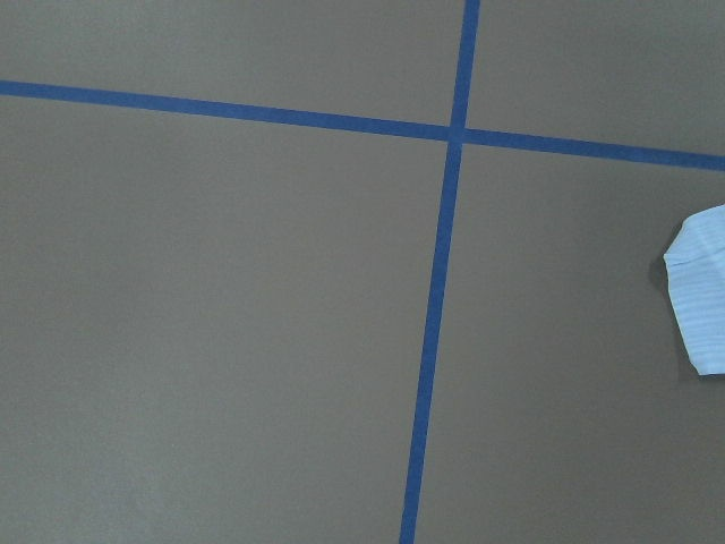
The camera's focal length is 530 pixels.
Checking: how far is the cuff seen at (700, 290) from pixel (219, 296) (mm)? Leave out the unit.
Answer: 318
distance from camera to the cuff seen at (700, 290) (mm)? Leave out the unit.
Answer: 340
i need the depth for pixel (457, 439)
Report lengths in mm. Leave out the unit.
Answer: 354
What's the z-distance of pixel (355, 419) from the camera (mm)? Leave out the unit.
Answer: 357
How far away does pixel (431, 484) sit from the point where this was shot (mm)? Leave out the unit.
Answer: 355
